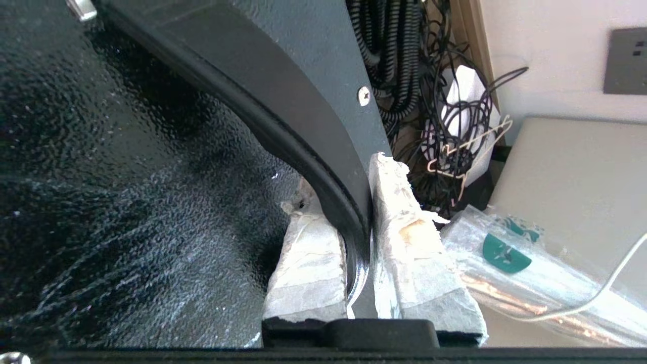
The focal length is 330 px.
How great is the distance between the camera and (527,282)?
1.931 ft
